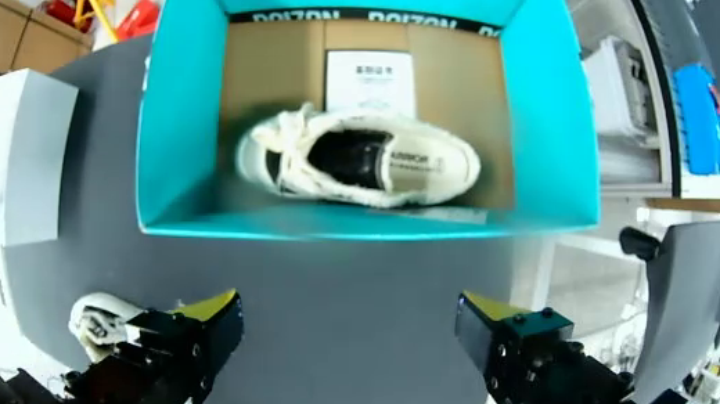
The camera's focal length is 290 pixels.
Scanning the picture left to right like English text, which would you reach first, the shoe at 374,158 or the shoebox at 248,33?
The shoebox.

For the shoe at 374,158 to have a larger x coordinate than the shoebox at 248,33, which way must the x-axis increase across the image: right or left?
Right.

